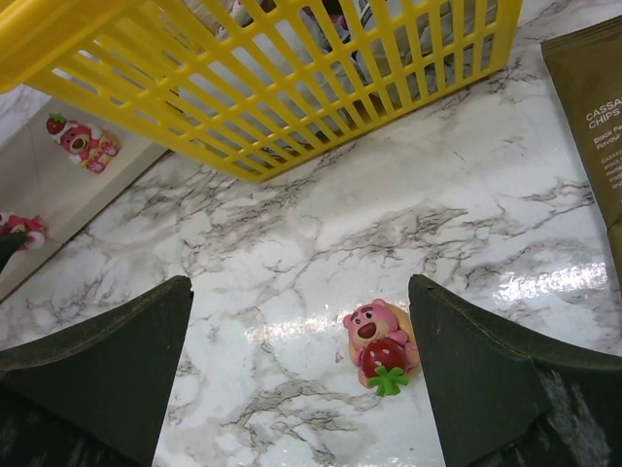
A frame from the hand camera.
Is the pink bear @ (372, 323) positioned on the right or on the left of the yellow basket @ (139, 63), as seen in the image?
Answer:
right
Which way along the image's horizontal axis does the pink bear need to go to meet the small red-pink toy @ (91, 146)? Reply with left or right.
Answer:
left
Determine whether the small pink cream-topped toy @ (383, 345) lies to the left or right of the gripper fingers in image coordinates.
Answer:
right
The small red-pink toy @ (91, 146) stays put while the small pink cream-topped toy @ (383, 345) is moved to it. Is that move closer to the camera or farther from the camera?
Answer:
farther
